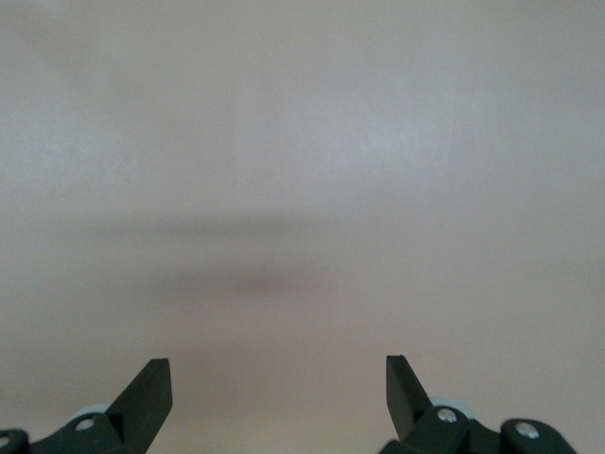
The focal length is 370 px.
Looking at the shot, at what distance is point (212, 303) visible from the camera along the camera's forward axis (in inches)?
24.26

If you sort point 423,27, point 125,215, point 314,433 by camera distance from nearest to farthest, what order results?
point 423,27, point 125,215, point 314,433

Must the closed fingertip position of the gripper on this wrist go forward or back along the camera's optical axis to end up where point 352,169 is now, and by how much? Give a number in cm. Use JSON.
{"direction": "forward", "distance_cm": 41.6}

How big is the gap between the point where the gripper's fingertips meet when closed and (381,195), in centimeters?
45.4

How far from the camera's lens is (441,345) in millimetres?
615

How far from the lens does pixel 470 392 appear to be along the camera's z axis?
0.626 m

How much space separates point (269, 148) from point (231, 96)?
0.332ft

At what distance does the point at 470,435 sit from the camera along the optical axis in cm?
9.8

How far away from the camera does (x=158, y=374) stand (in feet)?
0.452

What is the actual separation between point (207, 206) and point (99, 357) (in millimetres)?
333

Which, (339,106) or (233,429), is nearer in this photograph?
(339,106)

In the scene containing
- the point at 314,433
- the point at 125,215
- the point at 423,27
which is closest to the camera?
the point at 423,27

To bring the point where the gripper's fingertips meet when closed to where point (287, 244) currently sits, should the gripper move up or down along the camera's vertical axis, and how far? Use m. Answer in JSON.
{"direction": "up", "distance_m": 0.034}

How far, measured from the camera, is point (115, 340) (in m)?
0.631

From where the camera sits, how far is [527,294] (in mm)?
596

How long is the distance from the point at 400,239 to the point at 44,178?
1.931 feet

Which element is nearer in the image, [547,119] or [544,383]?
[547,119]

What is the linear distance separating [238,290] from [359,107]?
0.354 meters

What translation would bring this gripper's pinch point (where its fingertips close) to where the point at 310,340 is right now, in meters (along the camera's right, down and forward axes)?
(0.020, 0.130, 0.457)

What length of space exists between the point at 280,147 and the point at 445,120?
260mm

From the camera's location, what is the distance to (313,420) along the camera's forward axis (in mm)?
641

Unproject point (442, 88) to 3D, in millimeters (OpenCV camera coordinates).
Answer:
(211, -215, 557)

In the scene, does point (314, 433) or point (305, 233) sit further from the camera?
point (314, 433)

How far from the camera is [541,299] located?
59.7cm

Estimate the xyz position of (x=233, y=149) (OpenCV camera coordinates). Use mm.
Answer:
(-113, -125, 581)

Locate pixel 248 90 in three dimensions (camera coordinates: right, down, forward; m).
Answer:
(-0.088, -0.215, 0.568)

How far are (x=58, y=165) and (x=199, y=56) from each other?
0.290 meters
